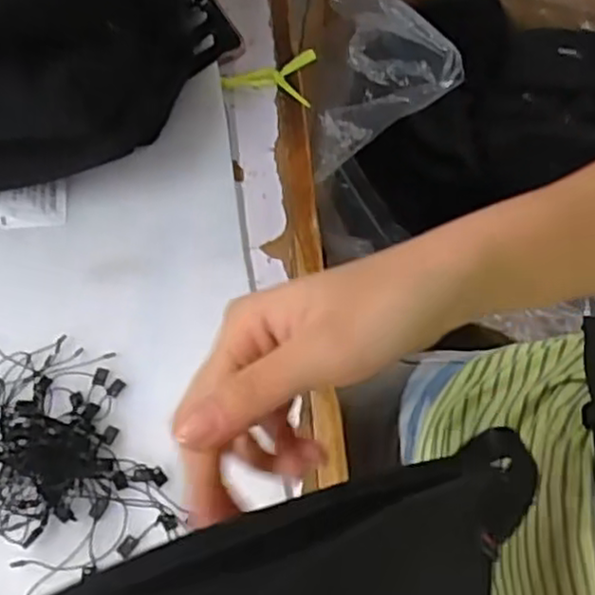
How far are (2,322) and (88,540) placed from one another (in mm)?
149

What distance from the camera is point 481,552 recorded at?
0.784 feet

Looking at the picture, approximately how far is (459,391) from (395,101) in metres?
0.261

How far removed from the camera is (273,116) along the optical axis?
0.521 m

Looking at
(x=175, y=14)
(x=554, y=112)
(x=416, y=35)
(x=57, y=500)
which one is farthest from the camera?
(x=554, y=112)

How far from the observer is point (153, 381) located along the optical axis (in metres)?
0.421

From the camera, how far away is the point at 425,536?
0.227 meters

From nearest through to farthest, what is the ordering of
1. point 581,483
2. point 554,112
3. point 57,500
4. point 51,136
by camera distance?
point 581,483 < point 57,500 < point 51,136 < point 554,112

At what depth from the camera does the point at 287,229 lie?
1.551ft

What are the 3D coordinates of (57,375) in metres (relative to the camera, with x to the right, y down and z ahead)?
(-0.142, 0.045, 0.426)

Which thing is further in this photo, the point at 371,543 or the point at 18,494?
the point at 18,494

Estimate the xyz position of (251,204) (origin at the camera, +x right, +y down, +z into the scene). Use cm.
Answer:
(-3.2, -6.6, 48.9)

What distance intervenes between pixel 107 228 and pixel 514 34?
755 millimetres

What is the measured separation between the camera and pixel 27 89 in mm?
415

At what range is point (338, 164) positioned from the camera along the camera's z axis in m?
0.566

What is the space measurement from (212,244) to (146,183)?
73 mm

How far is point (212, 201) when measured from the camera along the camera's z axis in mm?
487

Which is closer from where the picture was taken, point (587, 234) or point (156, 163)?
point (587, 234)

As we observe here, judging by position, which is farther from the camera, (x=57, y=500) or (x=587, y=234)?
(x=57, y=500)

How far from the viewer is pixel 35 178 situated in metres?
0.464

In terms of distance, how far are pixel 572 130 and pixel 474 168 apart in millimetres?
147

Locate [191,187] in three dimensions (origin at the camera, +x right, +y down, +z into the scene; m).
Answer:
(-0.075, -0.079, 0.495)

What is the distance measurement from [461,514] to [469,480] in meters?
0.013
